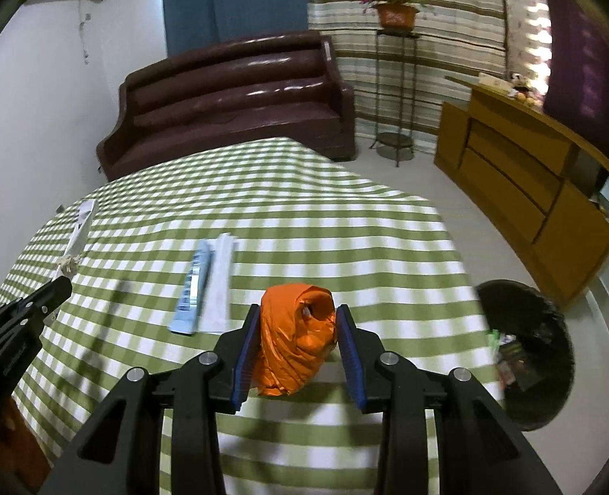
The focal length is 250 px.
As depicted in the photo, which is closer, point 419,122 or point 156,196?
point 156,196

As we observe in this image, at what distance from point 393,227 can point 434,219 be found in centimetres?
5.4

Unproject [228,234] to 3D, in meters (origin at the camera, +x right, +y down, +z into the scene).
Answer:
(-0.075, -0.013, 0.239)

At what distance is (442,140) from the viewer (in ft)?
4.426

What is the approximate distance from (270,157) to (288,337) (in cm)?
37.9

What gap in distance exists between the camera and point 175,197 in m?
0.347

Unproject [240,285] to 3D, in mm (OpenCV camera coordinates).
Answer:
(-53, 31, 200)

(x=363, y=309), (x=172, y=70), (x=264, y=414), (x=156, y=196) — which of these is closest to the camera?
(x=264, y=414)

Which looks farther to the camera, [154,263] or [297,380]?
[154,263]

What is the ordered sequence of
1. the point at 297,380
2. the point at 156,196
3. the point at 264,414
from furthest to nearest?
the point at 156,196, the point at 264,414, the point at 297,380

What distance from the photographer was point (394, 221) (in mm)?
240

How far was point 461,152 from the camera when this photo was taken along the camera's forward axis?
119.2 centimetres

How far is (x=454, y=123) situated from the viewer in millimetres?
1155

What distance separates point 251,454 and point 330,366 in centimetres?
7.8

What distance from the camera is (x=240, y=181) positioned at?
0.360 meters

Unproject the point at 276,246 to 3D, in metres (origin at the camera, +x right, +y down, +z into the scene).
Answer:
(-0.025, -0.001, 0.227)

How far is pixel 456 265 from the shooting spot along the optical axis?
0.636 feet

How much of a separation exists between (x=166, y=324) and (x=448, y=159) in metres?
1.698

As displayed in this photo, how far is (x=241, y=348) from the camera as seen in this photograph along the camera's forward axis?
0.262 ft

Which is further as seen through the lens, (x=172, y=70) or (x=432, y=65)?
(x=172, y=70)

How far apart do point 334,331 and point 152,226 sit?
0.269 metres

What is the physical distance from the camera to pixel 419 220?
240mm

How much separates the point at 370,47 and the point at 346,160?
0.987 metres
